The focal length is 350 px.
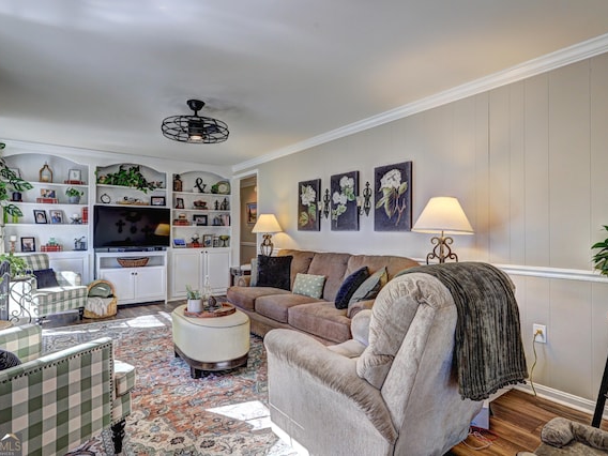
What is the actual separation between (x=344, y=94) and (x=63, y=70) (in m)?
2.29

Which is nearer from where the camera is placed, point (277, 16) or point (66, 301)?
point (277, 16)

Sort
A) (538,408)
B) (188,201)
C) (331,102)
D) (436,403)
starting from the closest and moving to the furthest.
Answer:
(436,403)
(538,408)
(331,102)
(188,201)

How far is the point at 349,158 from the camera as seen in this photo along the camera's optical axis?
4.24 meters

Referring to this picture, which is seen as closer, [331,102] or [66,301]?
[331,102]

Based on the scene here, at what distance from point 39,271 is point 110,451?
376 cm

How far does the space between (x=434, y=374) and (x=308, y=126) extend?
10.9 ft

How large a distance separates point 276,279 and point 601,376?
10.2ft

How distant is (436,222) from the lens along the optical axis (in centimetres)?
271

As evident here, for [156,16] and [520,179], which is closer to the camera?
[156,16]

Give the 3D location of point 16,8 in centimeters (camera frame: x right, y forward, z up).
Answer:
(-160, 192, 122)

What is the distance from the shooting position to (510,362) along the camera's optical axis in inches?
64.2

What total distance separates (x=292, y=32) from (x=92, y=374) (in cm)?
221

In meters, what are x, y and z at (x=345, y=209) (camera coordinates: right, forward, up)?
(0.50, 4.26, 0.23)

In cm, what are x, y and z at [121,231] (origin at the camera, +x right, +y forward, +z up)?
(-295, 561, -6)

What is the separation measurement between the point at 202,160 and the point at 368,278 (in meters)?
4.18

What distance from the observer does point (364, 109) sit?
11.9 feet

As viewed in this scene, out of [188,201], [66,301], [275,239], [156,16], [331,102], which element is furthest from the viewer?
[188,201]

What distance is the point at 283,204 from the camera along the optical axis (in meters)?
5.42

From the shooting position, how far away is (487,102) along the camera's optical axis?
116 inches

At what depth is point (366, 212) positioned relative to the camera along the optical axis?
400 centimetres

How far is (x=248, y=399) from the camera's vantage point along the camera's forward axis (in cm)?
252

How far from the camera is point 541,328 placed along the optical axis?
8.63ft
